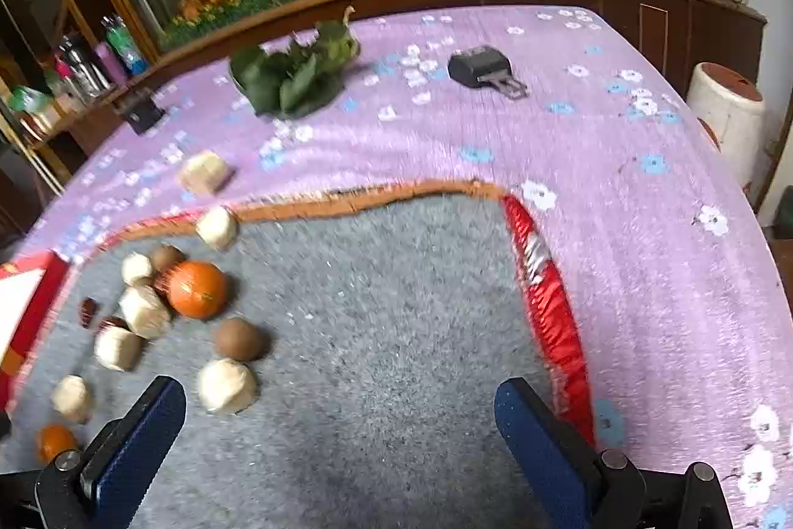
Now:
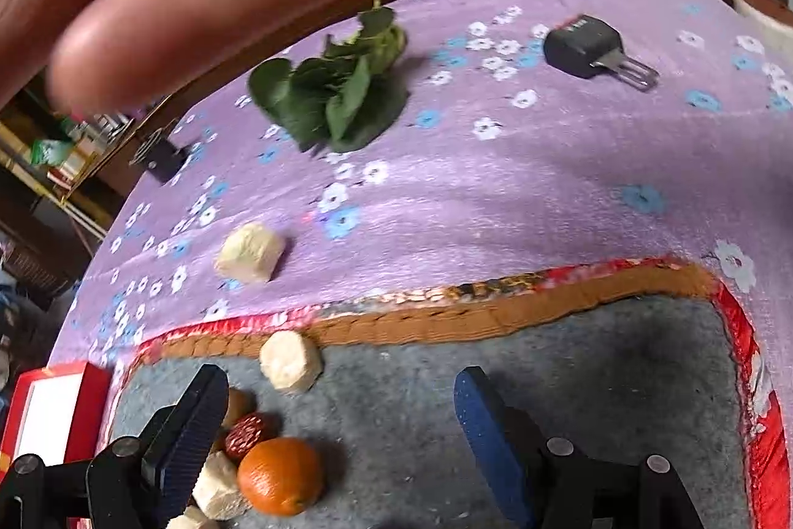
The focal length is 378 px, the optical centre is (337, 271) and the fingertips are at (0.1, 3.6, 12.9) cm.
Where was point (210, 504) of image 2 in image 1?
[135, 318]
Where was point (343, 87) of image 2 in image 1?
[296, 74]
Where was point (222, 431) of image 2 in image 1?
[156, 273]
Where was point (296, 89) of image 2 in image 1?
[262, 72]
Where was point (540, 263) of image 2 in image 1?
[388, 181]
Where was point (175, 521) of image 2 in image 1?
[108, 331]
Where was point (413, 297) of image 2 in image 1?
[303, 196]
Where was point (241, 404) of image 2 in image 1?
[175, 256]
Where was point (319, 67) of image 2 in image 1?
[283, 59]
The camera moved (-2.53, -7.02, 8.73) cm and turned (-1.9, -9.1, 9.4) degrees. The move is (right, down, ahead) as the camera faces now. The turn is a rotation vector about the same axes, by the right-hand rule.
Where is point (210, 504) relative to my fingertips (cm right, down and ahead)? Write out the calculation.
In image 1: (135, 318)
Lens distortion: too large to triangulate
Depth by eye: about 14.1 cm
Right of the camera: about -5.8 cm
Down from the camera: about 10.5 cm
From the fingertips = (right, down, depth) - fingertips = (-5.8, 10.5, 14.1) - (0.1, 3.6, 12.9) = (-5.9, 6.9, 1.2) cm
Between the fingers? no
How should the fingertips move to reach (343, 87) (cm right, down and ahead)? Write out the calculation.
In image 1: (296, 74)
Lens distortion: too large to triangulate
Depth by eye: about 27.7 cm
Right of the camera: about 0.5 cm
Down from the camera: about -14.7 cm
From the fingertips = (right, down, depth) - fingertips = (0.5, -14.7, 27.7) - (0.1, 3.6, 12.9) = (0.4, -18.3, 14.8) cm
Between the fingers? no
